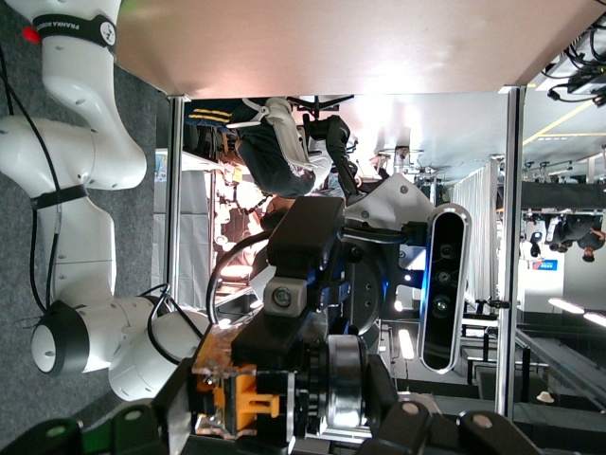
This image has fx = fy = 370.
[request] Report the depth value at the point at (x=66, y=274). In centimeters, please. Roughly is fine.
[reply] Approximately 54 centimeters.
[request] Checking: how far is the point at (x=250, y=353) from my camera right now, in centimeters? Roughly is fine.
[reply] It's roughly 14 centimeters from the lens.
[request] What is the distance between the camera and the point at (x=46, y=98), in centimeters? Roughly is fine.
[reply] 90 centimeters from the camera.
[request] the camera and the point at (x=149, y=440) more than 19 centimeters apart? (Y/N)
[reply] N
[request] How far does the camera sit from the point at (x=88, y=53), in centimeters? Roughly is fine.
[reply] It's roughly 64 centimeters from the lens.
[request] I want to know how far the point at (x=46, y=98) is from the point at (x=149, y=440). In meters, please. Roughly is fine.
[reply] 1.07 meters or so.
